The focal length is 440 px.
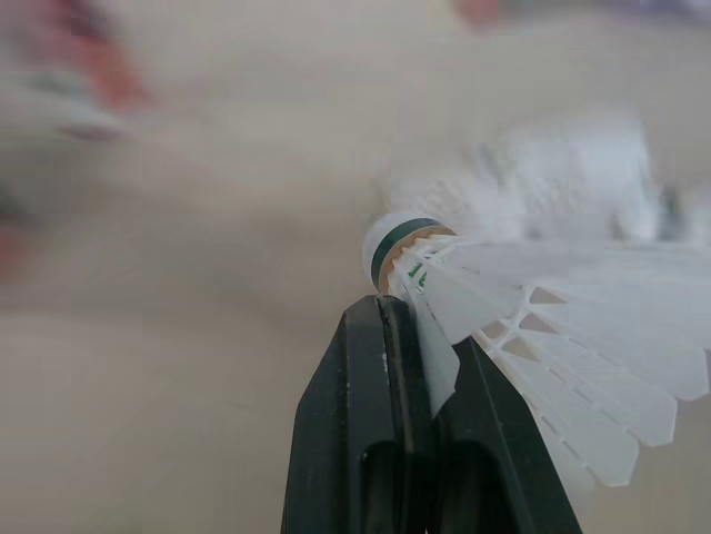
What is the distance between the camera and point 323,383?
67mm

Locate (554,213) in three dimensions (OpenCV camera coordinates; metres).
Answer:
(0.096, -0.026, 0.209)

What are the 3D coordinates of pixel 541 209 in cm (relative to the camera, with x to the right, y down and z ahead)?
(9.0, -2.8, 21.1)

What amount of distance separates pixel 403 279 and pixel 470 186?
0.143m

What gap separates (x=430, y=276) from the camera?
0.307ft

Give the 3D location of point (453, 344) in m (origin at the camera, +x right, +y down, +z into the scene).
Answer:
(0.016, 0.012, 0.070)

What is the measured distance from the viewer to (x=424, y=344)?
7.1 centimetres

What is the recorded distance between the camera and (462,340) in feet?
0.233

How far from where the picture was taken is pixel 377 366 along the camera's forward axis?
6.6cm

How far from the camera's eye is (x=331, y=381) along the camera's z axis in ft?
0.221

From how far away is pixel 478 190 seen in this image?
0.221 metres

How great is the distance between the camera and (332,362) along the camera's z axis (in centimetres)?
7.1

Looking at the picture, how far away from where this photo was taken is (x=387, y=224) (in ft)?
0.390
